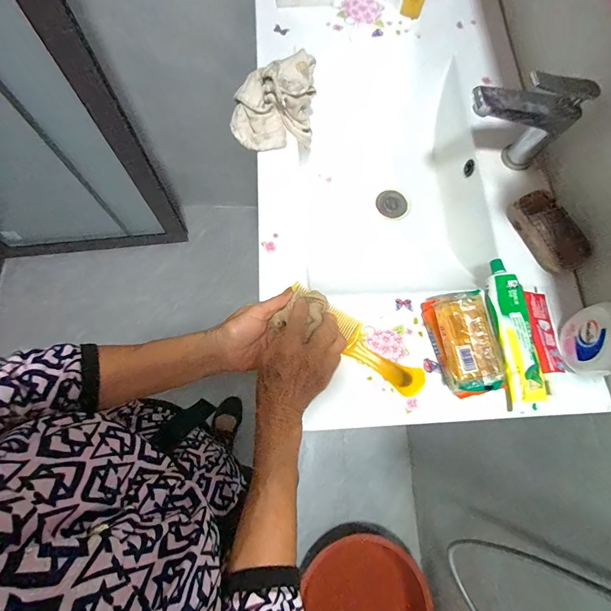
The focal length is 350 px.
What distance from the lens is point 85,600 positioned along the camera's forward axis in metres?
0.174

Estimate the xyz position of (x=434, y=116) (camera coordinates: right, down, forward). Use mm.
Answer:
(251, -365, 668)

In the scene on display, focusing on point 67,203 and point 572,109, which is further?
point 67,203

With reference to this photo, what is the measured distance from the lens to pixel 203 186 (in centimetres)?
124.1

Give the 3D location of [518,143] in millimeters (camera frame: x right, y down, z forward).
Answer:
(333, -252, 536)

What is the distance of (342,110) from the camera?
0.666 meters

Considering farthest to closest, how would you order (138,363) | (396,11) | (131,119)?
(131,119) → (396,11) → (138,363)

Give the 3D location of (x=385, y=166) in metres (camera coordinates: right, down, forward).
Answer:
(0.161, -0.279, 0.692)

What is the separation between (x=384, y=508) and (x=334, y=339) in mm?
1025

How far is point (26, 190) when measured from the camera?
1093 millimetres

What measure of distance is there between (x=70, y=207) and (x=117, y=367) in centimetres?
108.6

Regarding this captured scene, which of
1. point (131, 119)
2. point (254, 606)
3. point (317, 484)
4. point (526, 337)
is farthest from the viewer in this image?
point (317, 484)

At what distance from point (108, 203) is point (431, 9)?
1068 mm

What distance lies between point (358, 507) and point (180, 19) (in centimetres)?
142.1

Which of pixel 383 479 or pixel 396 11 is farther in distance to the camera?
pixel 383 479

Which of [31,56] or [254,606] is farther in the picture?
[31,56]

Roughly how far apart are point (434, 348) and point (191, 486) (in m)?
0.330

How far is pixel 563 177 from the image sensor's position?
1.689 ft

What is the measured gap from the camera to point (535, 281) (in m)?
0.498

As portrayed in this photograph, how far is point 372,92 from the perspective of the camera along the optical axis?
664mm

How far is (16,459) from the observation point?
22.1cm

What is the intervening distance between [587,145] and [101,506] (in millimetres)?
700

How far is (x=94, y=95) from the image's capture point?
0.890 metres
